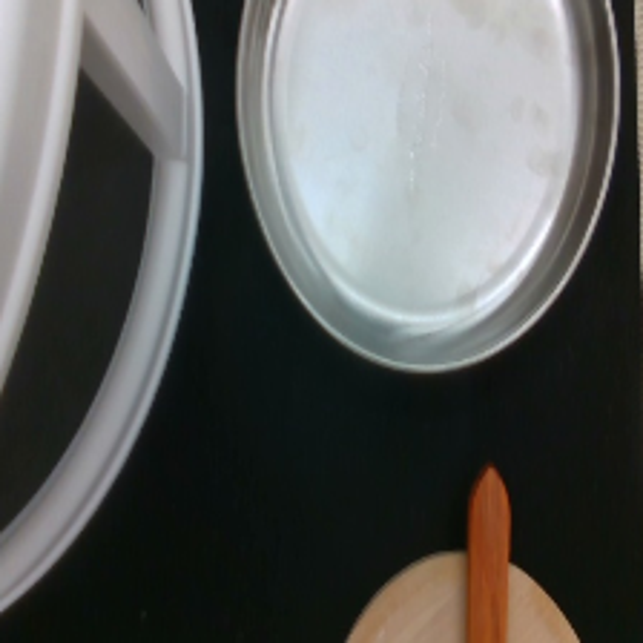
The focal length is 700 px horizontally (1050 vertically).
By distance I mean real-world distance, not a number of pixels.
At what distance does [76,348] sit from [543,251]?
0.678ft

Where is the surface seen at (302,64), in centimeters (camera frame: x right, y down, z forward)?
(-1.3, -7.8, 32.1)

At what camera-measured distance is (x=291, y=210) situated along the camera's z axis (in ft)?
1.042

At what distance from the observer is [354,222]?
31.9 cm

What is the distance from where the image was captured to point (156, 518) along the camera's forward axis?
316 mm

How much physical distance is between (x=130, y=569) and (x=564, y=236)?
0.714ft

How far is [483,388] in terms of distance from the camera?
319 mm

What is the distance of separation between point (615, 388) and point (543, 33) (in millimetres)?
112

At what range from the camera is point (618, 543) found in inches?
12.47

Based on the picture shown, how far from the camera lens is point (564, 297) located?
0.320 metres

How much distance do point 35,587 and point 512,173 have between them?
246mm

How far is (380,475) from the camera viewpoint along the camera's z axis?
1.040ft

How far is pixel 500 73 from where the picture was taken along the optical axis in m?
0.322

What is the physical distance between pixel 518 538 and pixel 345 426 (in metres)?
0.084

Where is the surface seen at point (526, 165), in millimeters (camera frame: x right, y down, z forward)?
(88, -48, 322)

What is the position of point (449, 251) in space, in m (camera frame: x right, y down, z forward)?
(0.053, -0.022, 0.320)

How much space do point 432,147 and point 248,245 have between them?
89mm

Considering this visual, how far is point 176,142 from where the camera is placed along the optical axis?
278 millimetres
